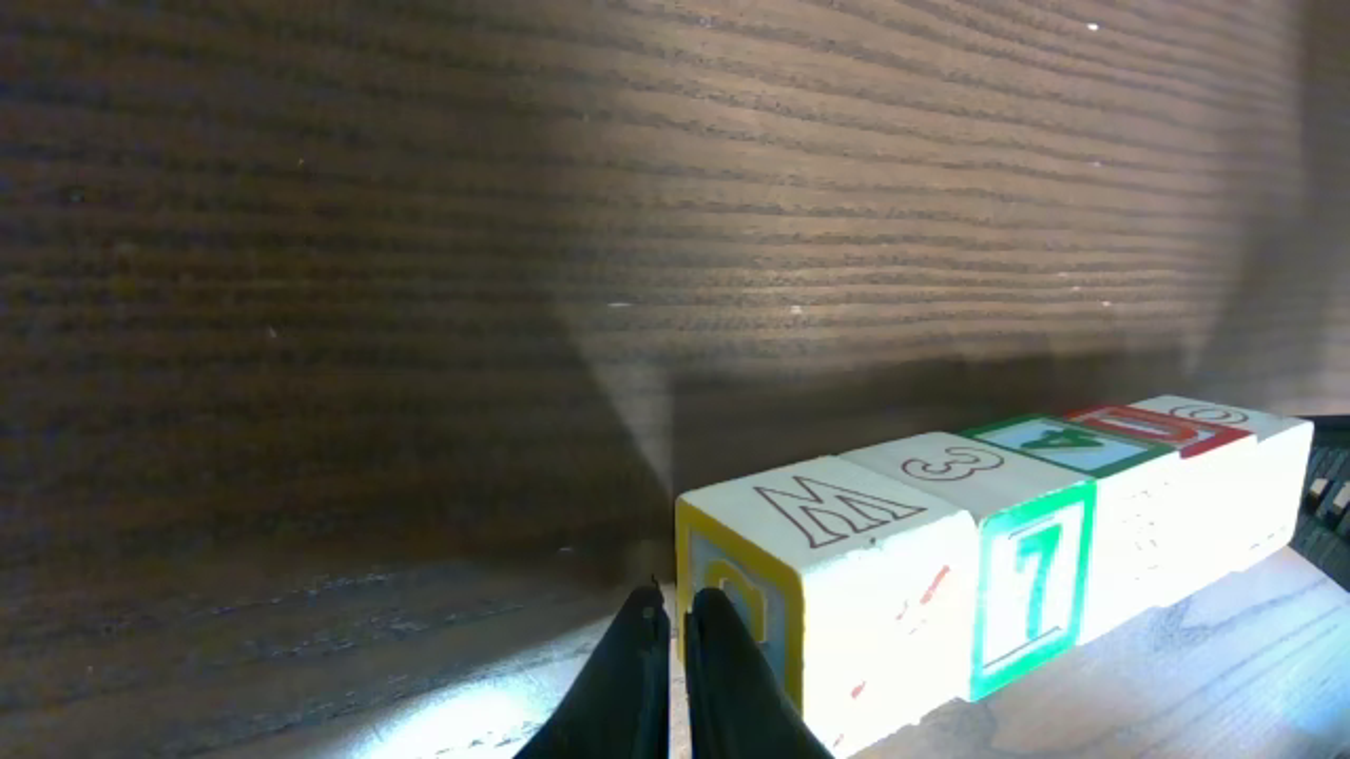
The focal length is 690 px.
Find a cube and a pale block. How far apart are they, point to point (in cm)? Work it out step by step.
Cube: at (1028, 498), depth ≈ 9.7 cm
Pale block: at (1268, 483), depth ≈ 13.8 cm
Difference across the image ≈ 7.1 cm
Depth difference = 13.8 - 9.7 = 4.1 cm
Straight-line distance = √(difference across the image² + depth difference²) = √(7.1² + 4.1²) = 8.2 cm
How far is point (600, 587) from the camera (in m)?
0.100
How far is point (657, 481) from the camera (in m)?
0.102
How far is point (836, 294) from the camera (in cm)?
11.3
